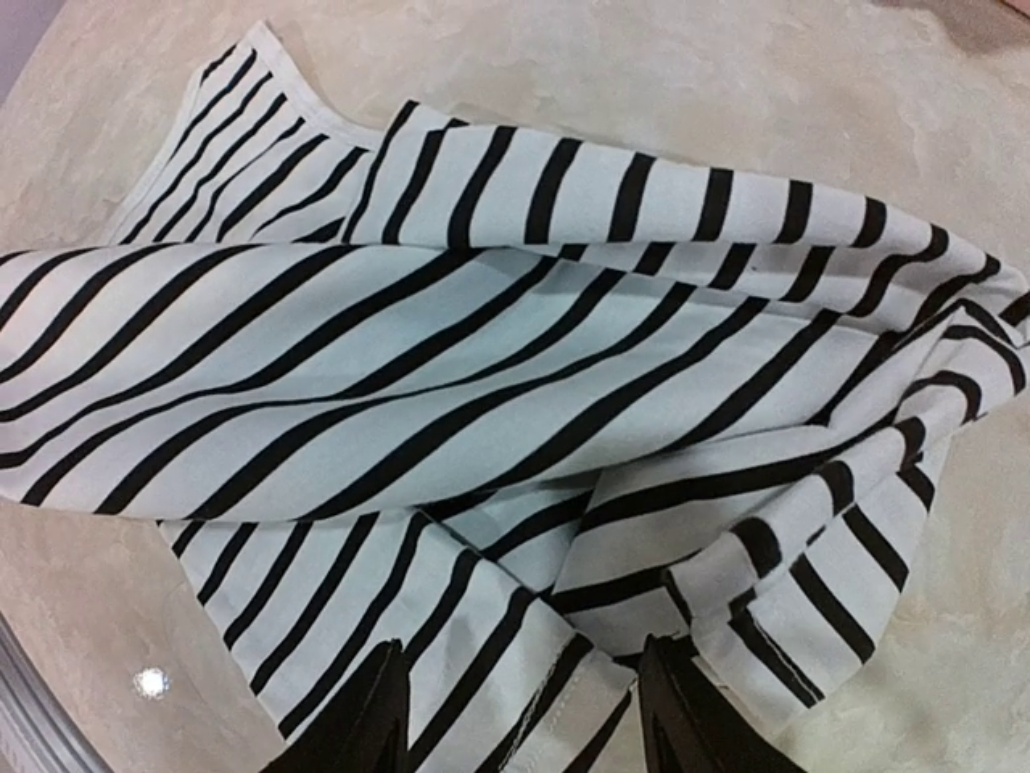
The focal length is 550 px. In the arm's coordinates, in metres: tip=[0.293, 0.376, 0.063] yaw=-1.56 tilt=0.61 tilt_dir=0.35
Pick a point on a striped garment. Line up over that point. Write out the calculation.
Striped garment: at (509, 401)
Going straight down, the gripper lands at: (554, 620)
Offset right in the picture ≈ -0.006 m
Offset up in the picture ≈ 0.053 m
Picture right, in the arm's axes = (cos(yaw), sin(yaw)) = (cos(-1.56), sin(-1.56)) = (0.011, -1.000)
Picture up, in the arm's axes = (-sin(yaw), cos(yaw)) = (1.000, 0.011)
Move = offset right · picture right + offset up · picture up = -0.006 · (0.011, -1.000) + 0.053 · (1.000, 0.011) = (0.053, 0.007) m
Goal = tip + move = (0.293, 0.376) + (0.053, 0.007) = (0.346, 0.383) m
Length of the move = √(0.053² + 0.007²) = 0.053 m
Already lined up (within 0.02 m)? 0.053 ≥ 0.02, so no
